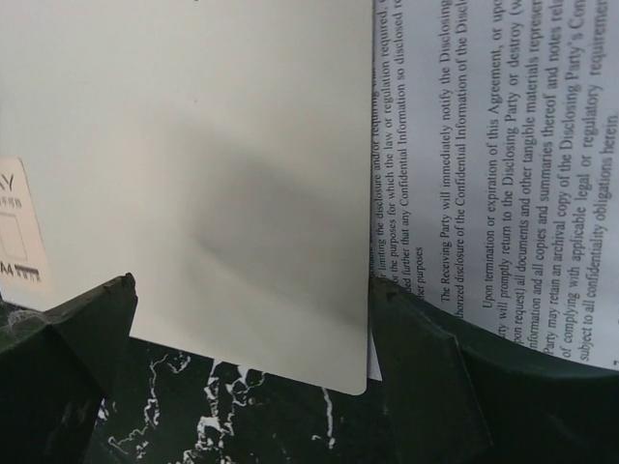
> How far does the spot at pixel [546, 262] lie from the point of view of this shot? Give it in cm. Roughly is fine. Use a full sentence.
The distance between the lens and the spot at pixel [546, 262] is 13 cm.
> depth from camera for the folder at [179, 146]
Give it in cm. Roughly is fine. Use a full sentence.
Along the camera's viewing axis, the folder at [179, 146] is 16 cm out.
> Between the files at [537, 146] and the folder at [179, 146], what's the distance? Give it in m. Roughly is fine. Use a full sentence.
The distance of the files at [537, 146] from the folder at [179, 146] is about 0.12 m.
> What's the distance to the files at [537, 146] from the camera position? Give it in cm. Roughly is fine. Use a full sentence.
The distance from the camera to the files at [537, 146] is 12 cm.
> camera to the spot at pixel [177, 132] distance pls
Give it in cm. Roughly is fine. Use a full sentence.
The depth of the spot at pixel [177, 132] is 16 cm.
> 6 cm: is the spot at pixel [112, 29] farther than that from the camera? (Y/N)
Y
